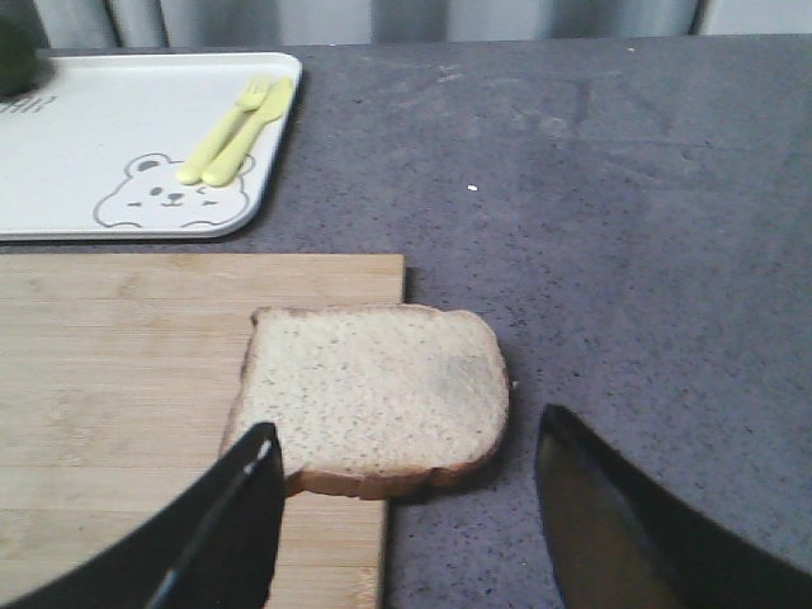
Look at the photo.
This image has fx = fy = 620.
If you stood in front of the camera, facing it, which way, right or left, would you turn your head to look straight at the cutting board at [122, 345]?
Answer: right
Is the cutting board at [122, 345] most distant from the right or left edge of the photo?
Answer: right
